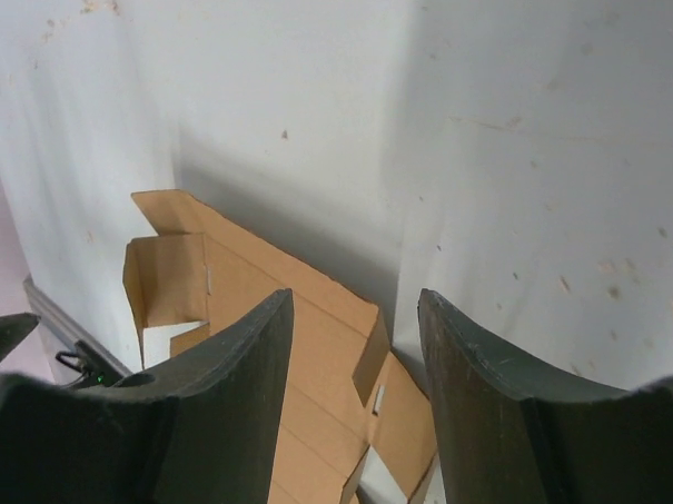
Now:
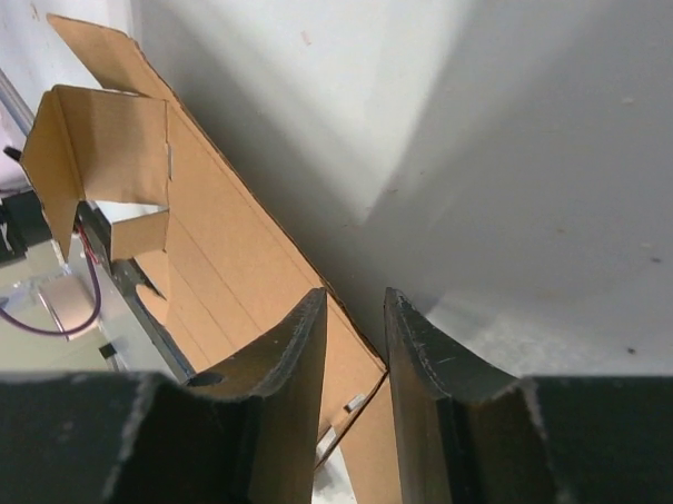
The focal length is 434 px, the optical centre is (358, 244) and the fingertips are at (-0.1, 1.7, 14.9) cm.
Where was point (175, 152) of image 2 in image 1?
[211, 270]
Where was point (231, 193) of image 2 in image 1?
[258, 275]
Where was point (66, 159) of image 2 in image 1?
[137, 295]
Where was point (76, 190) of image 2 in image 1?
[142, 321]
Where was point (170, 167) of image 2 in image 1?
[208, 284]
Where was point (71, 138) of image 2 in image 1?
[137, 280]
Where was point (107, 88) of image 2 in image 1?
[163, 235]
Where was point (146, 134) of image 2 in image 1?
[190, 262]
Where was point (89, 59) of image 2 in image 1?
[154, 216]
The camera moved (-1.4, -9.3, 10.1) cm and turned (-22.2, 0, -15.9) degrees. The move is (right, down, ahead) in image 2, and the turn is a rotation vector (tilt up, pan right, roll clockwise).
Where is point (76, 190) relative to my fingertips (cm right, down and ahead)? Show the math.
Same point in image 1: (142, 321)
Lens distortion: small
With the camera's turn undone = (142, 321) rotated by (22.2, 0, 15.9) degrees = (145, 88)
Parallax in y = 88 - 190 = -102 px
Pixels from centre = 88 - 244 = -156 px
Depth = (focal length * move down - pixels from centre * move ahead) / parallax = (434 * (-9.3) - (-156) * 10.1) / (-102) = (-4036.2 - (-1575.6)) / (-102) = -2460.6 / (-102) = 24.1 cm
Right of the camera ≈ -15.9 cm
Down from the camera ≈ -3.0 cm
Offset = (right, down, depth) - fingertips = (-15.9, -3.0, 24.1) - (-0.1, 1.7, 14.9) = (-15.8, -4.7, 9.2) cm
Between the fingers? no
